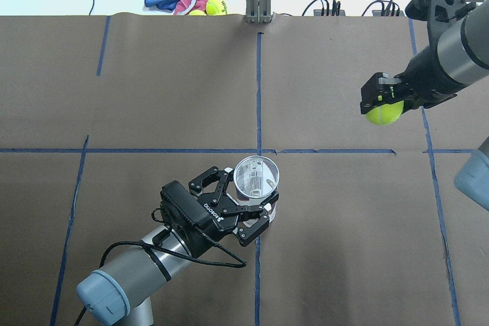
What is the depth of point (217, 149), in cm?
89.7
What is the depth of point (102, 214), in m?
0.84
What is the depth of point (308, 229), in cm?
83.0
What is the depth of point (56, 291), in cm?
78.2
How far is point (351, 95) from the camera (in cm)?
94.9
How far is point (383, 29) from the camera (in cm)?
102.6
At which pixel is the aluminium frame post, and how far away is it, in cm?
(257, 9), 99.1 cm
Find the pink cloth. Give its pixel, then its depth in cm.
(201, 3), 115.4 cm
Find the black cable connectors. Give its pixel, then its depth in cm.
(334, 9), 111.5 cm
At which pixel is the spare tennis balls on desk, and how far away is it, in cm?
(215, 6), 111.3 cm
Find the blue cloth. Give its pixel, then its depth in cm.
(164, 4), 117.8 cm
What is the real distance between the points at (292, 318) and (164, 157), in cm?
45.5
